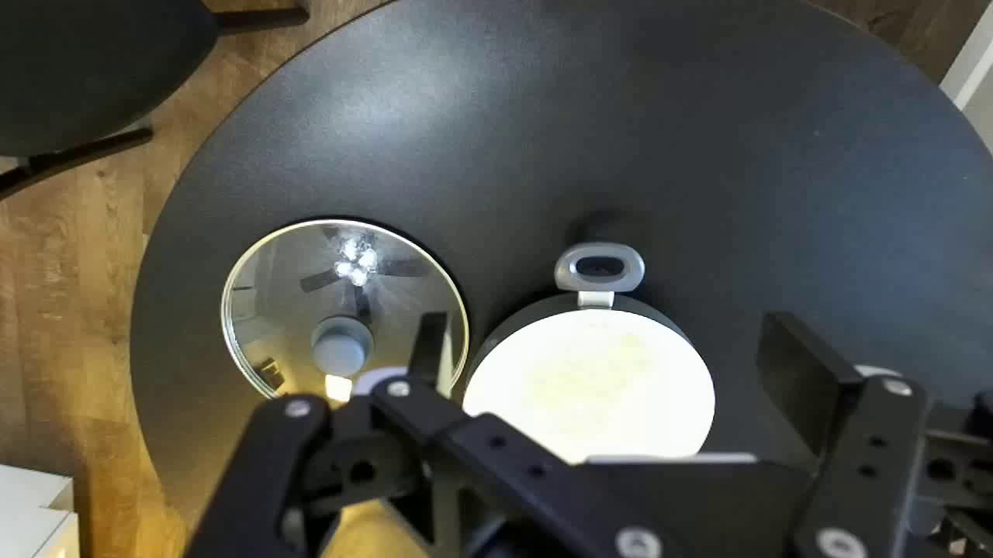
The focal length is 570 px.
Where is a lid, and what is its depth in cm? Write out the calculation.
Position in the image: (332, 287)
Opposite edges: (222, 321), (460, 296)
Size in the image = √((460 - 222)² + (321 - 296)²) = 239 px
Real size ≈ 26.0 cm
Depth = focal length · real size / size in the image = 570 · 26.0 / 239 = 62.0 cm
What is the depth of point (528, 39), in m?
0.50
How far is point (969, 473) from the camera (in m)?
0.11
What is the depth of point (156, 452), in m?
0.70
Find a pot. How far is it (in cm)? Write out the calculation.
Position in the image: (591, 374)
Opposite edges: (515, 313), (714, 410)
Size in the image = √((714 - 515)² + (410 - 313)²) = 221 px
Real size ≈ 23.7 cm
Depth = focal length · real size / size in the image = 570 · 23.7 / 221 = 61.1 cm
